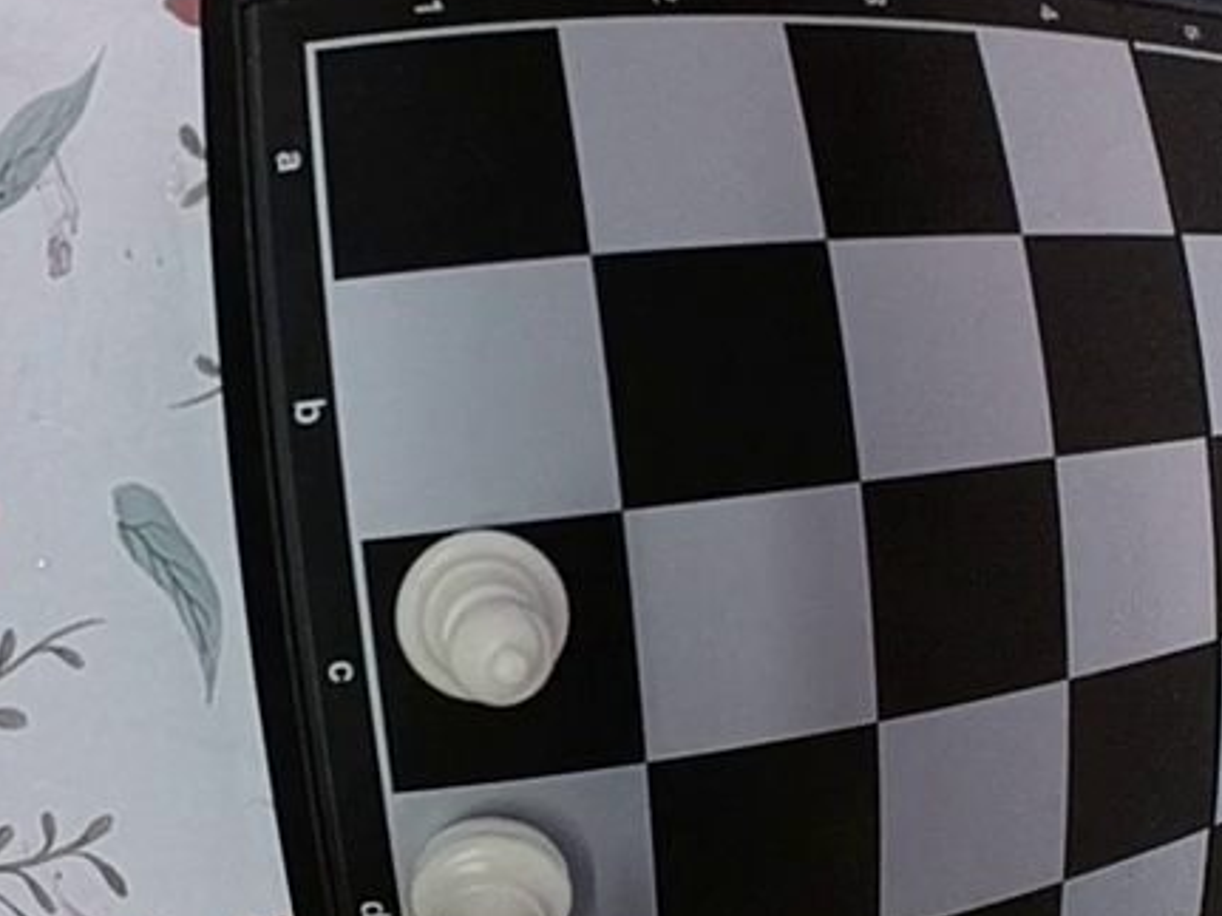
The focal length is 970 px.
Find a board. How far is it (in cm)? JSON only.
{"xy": [897, 316], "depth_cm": 11.7}
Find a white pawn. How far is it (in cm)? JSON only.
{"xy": [480, 605], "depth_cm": 10.6}
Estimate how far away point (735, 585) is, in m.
0.12
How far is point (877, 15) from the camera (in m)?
0.12
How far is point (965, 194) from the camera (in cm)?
11.7
